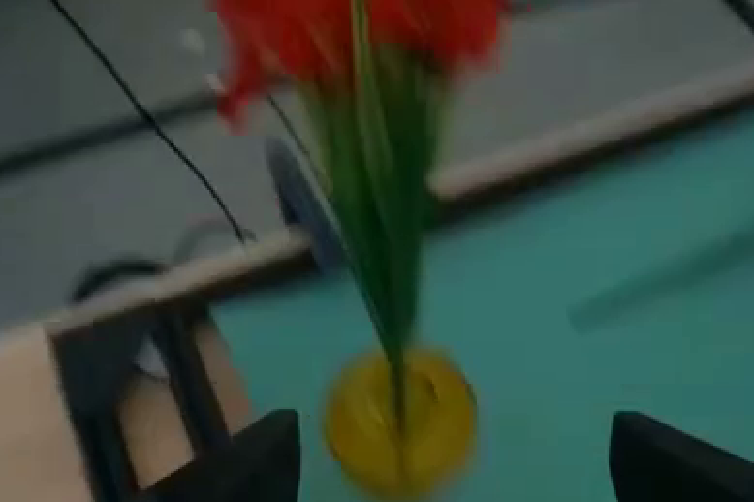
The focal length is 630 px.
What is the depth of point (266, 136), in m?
1.557
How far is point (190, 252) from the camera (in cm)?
141.9
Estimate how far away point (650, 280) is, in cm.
41.2
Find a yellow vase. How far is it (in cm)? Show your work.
Position in the image: (396, 462)
Edge pixels: (326, 426), (473, 426)
Size in the image = 473 - 326 = 147 px
Real size ~ 7.2 cm
Distance from the camera = focal length * real size / size in the image = 630 * 7.2 / 147 = 30.9 cm
